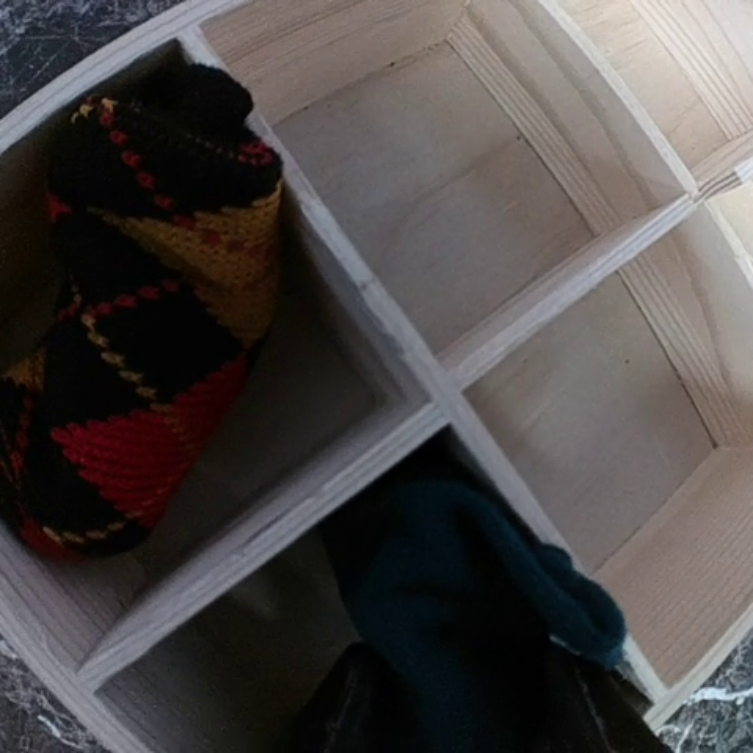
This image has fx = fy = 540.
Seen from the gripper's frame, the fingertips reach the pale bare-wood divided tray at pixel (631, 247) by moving 0.034 m right, 0.067 m up and 0.042 m forward.
